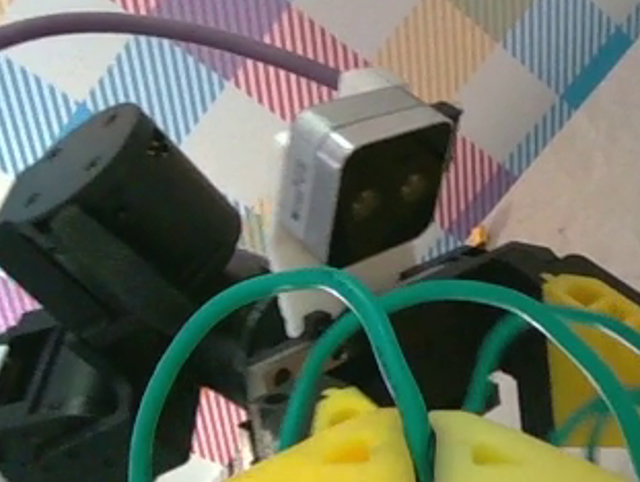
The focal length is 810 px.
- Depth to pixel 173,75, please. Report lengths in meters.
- 0.69 meters
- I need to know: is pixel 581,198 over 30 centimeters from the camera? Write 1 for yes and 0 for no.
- 1
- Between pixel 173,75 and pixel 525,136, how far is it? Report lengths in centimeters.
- 34 centimeters
